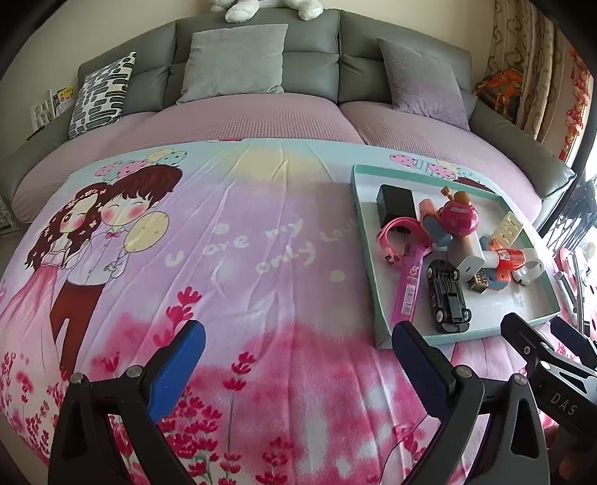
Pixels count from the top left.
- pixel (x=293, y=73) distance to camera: 0.76 m
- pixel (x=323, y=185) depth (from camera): 0.31 m
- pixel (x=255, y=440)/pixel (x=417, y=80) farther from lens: Pixel (x=417, y=80)
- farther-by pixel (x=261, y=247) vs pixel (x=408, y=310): 0.06 m
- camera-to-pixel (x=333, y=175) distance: 0.33 m
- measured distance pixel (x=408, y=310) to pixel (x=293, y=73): 0.96 m
